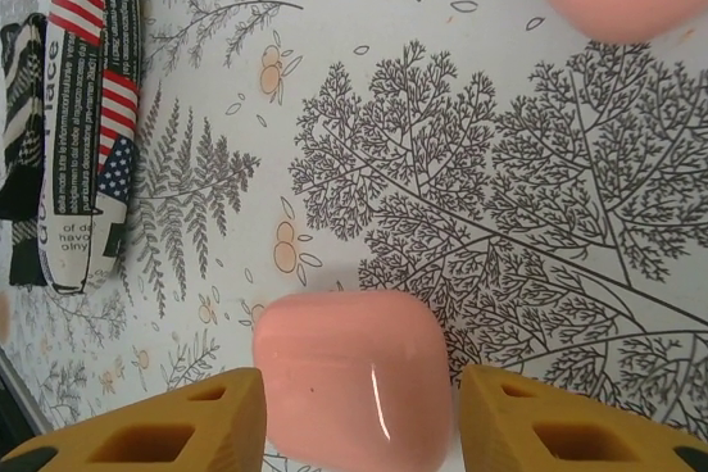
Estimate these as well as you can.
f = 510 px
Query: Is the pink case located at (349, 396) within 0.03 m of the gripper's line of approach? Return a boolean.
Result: true
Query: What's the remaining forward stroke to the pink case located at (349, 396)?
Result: about 1.4 cm
